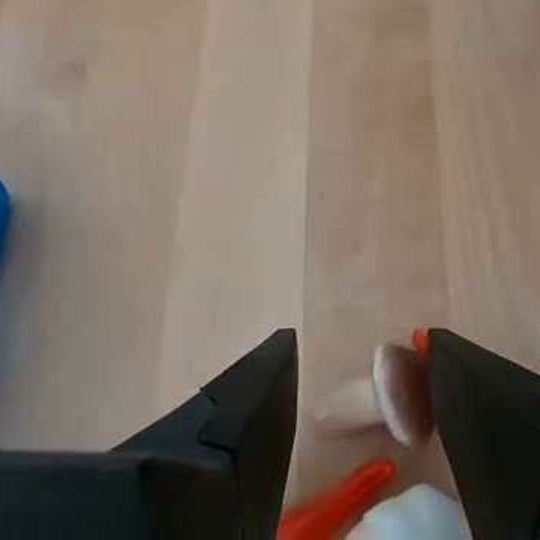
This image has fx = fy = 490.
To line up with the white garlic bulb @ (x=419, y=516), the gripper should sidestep right.
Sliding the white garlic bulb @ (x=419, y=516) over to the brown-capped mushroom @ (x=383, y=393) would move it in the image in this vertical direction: up.
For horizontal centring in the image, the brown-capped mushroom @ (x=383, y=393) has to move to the left.
